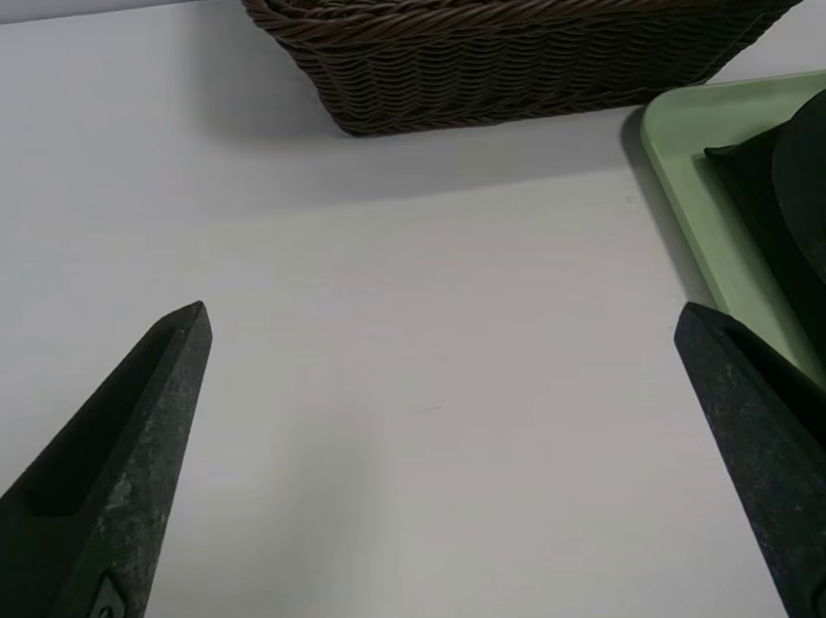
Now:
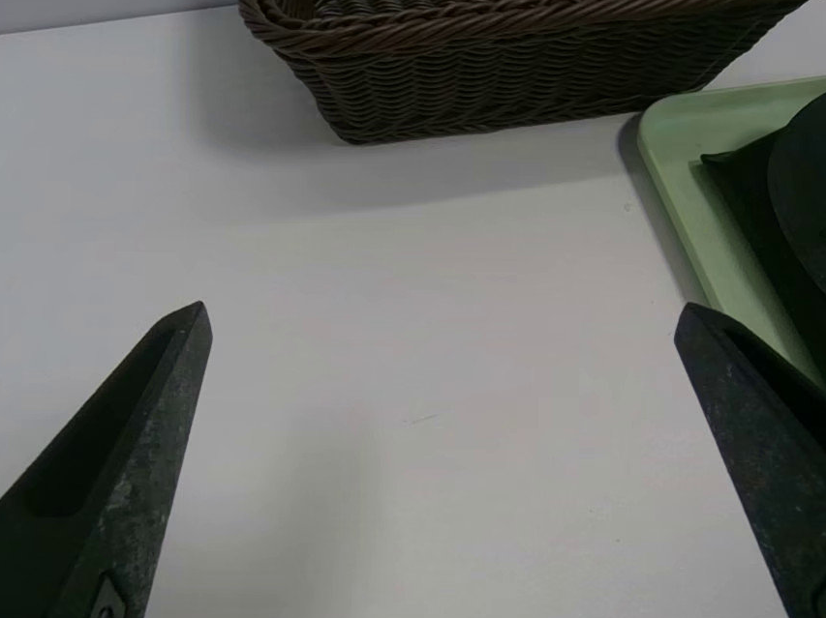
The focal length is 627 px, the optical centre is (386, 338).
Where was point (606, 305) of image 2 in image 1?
[608, 298]
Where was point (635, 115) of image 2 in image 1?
[639, 108]
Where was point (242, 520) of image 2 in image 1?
[242, 512]
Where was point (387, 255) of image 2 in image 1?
[389, 248]
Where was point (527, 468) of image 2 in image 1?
[528, 461]
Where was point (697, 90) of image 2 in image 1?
[701, 83]
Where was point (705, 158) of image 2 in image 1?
[708, 151]
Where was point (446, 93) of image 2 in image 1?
[449, 84]
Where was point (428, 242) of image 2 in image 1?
[430, 234]
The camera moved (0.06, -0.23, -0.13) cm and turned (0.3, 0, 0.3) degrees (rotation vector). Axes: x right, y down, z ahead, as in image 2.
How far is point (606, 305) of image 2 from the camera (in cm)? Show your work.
In image 1: (608, 298)
Lens distortion: small
Without the rotation = (608, 298) rotated by (-0.3, 0, -0.3) degrees = (608, 300)
Disparity in y = 300 - 305 = -5 px, too small to triangulate
Depth ≈ 31.4 cm
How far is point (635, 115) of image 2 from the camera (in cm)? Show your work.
In image 1: (639, 108)
Lens distortion: small
Without the rotation = (639, 108) rotated by (-0.3, 0, -0.3) degrees = (637, 110)
Disparity in y = 110 - 115 = -5 px, too small to triangulate
Depth ≈ 37.5 cm
